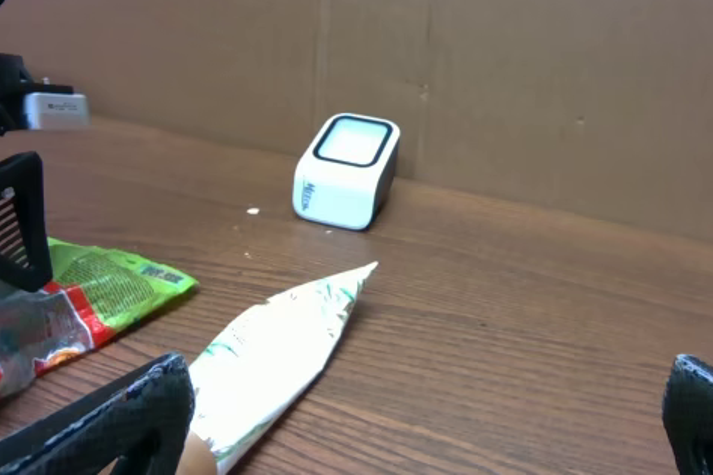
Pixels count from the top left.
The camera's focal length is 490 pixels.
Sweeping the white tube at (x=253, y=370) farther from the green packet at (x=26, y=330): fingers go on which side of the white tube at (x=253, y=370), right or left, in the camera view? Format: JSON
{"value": "left"}
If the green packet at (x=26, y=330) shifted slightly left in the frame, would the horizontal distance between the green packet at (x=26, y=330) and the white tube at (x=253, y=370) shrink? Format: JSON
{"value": "no"}
